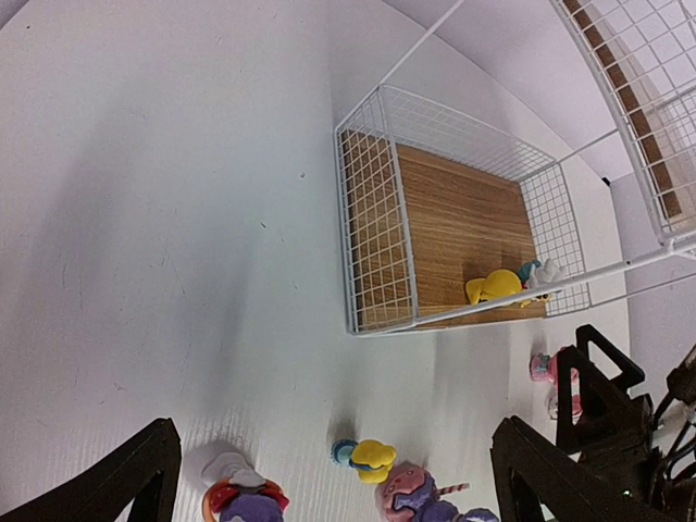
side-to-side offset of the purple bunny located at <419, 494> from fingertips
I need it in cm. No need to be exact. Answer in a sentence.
The lateral move that lines the hand up with the purple bunny located at <419, 494> is 7 centimeters to the right.
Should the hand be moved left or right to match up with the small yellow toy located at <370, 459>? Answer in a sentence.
The small yellow toy located at <370, 459> is positioned to the gripper's right.
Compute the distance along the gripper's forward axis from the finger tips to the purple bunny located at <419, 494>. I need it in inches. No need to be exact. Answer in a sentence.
Along where the gripper points, the separation between its tips and the purple bunny located at <419, 494> is 3 inches.
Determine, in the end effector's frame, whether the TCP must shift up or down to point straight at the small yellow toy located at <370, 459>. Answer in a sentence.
For pointing at the small yellow toy located at <370, 459>, the required vertical shift in the gripper frame is down.
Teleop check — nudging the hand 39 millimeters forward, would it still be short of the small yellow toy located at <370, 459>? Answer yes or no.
yes
